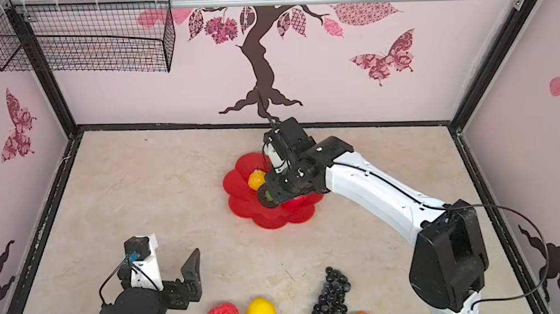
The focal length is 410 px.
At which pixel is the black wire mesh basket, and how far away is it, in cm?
(76, 24), 95.2 cm
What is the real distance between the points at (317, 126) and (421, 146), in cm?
30.8
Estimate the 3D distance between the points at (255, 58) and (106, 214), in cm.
57.4
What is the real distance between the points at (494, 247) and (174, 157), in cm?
85.5
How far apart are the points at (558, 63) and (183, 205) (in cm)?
90.7
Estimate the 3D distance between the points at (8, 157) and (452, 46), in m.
1.171
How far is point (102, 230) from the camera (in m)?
1.026
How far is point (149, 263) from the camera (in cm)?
62.7
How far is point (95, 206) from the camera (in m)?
1.058
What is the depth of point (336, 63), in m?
1.131
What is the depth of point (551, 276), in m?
0.910
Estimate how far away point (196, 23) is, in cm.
103.0
